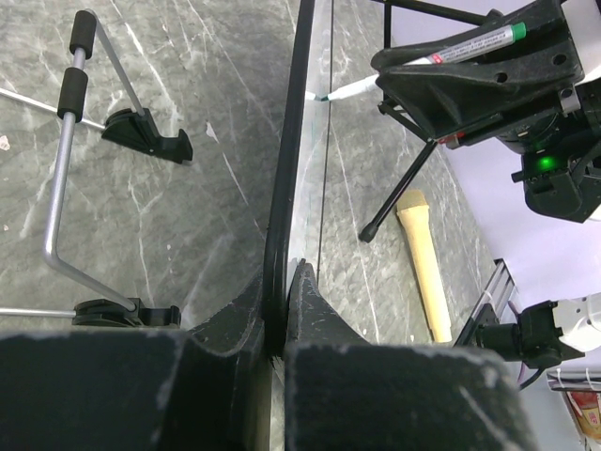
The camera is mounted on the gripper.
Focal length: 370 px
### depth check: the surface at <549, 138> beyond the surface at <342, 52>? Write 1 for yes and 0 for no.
0

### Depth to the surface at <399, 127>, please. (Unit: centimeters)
Roughly 69.8 centimeters.

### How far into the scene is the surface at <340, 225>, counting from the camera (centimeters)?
I'd say 48.4 centimeters.

